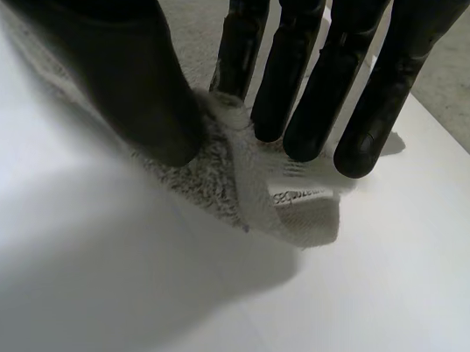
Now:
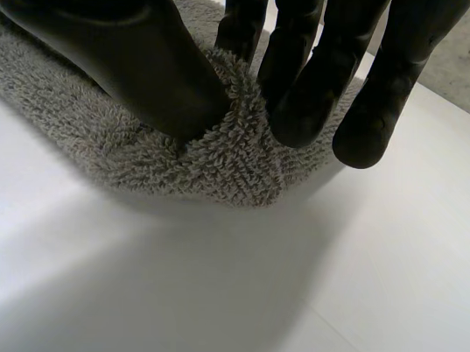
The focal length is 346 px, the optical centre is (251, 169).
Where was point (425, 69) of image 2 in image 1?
[427, 88]
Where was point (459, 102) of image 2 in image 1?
[450, 128]
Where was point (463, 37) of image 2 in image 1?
out of view
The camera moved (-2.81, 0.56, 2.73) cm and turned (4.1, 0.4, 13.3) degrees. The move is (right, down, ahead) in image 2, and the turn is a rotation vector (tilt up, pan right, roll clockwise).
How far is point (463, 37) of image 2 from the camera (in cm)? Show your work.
Match in image 1: out of view, so can't triangulate
Depth ≈ 52.0 cm
